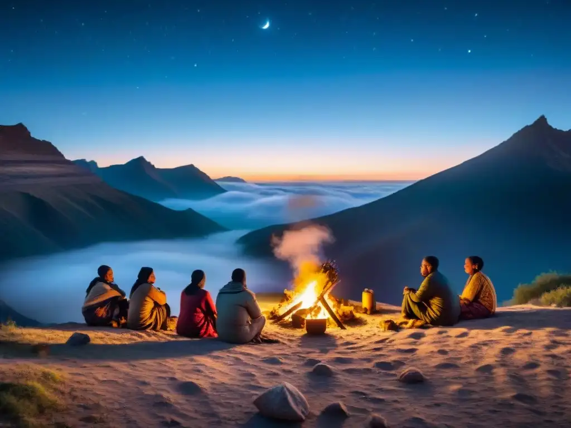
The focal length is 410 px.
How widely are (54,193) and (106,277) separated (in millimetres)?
73192

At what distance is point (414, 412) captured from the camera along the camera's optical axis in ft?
13.1

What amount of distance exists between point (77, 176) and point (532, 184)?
73582 millimetres

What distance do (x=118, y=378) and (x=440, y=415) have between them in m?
3.30

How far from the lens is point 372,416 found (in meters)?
3.79

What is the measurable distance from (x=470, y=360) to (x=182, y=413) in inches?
146

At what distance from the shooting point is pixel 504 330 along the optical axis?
666 centimetres

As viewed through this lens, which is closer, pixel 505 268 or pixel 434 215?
pixel 505 268

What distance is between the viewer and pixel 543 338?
5965mm

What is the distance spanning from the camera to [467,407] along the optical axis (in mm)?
4051

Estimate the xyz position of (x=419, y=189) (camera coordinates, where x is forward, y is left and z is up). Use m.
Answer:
(52.25, -16.85, 3.06)

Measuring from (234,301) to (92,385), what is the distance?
9.44ft

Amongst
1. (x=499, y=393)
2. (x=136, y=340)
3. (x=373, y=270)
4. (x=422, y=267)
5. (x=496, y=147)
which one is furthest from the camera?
(x=496, y=147)

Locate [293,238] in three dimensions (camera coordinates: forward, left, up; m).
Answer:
(56.59, -1.10, -3.39)

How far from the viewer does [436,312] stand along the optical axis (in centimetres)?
761

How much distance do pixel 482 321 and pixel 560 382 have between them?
315cm

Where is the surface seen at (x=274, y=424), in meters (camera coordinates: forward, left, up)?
(3.72, 0.10, -1.89)

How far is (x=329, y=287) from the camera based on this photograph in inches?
378

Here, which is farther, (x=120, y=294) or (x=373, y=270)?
(x=373, y=270)

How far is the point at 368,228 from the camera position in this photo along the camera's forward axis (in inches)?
1841

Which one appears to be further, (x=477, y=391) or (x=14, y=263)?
(x=14, y=263)

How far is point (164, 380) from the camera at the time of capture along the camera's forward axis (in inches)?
178

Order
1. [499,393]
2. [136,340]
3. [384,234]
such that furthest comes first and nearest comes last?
[384,234]
[136,340]
[499,393]
